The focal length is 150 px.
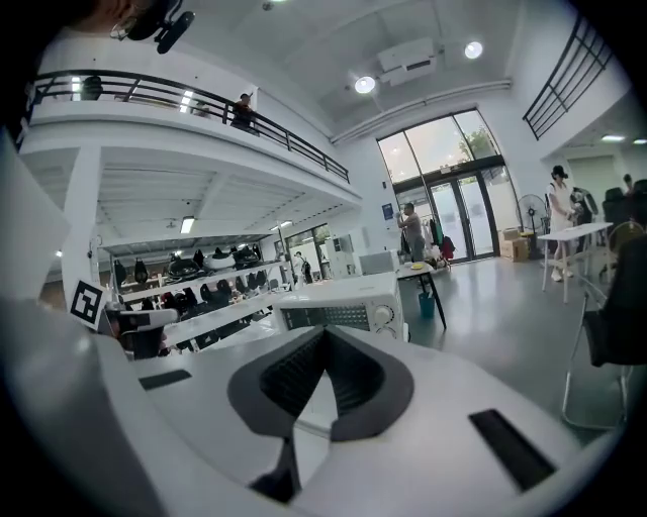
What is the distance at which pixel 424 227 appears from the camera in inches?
143.46

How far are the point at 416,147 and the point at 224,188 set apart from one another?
196.09 inches

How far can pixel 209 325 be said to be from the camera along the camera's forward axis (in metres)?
1.184

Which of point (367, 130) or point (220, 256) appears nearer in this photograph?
point (220, 256)

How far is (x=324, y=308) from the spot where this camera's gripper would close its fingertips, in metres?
0.384

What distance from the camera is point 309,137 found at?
3522 mm

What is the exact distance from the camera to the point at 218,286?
1814 mm

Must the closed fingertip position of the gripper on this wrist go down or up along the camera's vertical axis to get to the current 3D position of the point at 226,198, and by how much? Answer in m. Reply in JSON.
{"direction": "up", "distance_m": 1.182}

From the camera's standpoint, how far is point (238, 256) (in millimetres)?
1650

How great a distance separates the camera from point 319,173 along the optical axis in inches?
112.53

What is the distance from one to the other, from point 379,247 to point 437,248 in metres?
1.594

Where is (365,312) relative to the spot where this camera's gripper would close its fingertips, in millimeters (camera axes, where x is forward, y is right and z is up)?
(294, 113, -109)

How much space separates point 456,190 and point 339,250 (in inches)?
153.15

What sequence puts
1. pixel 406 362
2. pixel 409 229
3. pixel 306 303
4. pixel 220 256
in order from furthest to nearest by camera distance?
pixel 409 229
pixel 220 256
pixel 306 303
pixel 406 362

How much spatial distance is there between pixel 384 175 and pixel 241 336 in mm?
5074

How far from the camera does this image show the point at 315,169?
2.755 m

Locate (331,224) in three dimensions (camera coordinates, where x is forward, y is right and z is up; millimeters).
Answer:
(5232, 143, 1019)

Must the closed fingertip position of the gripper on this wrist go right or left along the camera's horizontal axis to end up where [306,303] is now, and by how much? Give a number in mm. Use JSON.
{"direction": "left", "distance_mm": 58}

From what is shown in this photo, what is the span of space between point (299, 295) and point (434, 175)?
15.866 feet

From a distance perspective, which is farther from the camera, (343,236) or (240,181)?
(343,236)

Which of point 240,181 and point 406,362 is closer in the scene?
point 406,362

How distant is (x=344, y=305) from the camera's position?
16.52 inches

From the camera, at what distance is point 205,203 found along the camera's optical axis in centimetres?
230.0

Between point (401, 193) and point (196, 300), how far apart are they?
5.143m

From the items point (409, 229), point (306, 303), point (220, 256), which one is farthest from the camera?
point (409, 229)

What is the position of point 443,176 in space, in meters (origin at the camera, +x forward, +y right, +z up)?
(3.334, 3.186, 2.137)

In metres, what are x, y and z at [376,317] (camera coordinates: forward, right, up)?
(0.371, 0.129, -0.166)
